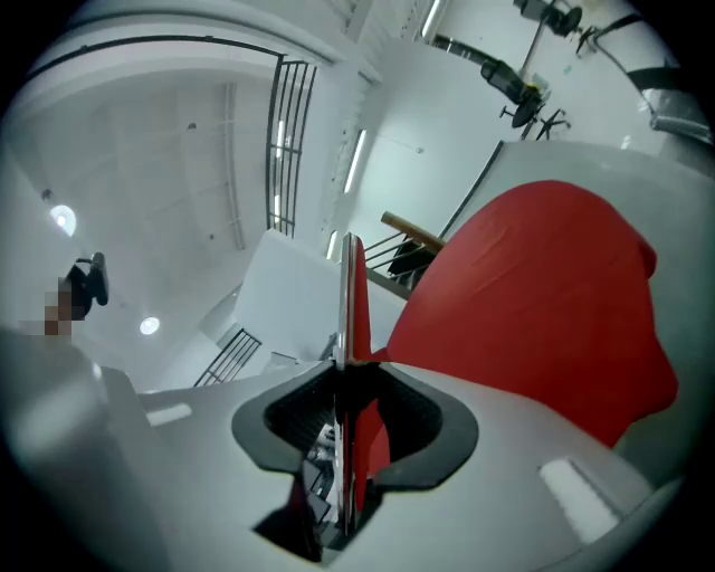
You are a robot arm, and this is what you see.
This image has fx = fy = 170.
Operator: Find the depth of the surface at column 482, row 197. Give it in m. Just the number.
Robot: 2.47
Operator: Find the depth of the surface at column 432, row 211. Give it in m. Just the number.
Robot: 3.06
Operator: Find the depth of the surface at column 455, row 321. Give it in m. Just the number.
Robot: 0.43
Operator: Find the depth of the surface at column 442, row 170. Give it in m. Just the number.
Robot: 2.55
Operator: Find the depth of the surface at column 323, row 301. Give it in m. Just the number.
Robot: 1.55
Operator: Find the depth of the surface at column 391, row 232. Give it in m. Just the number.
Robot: 3.67
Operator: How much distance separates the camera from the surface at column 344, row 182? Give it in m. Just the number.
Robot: 3.18
